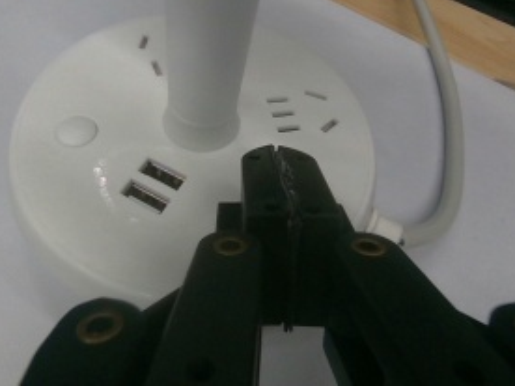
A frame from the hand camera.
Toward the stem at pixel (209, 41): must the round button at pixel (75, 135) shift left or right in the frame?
Right
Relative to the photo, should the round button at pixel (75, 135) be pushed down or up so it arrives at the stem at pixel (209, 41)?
Up
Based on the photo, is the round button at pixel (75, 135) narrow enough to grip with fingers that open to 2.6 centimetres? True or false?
True
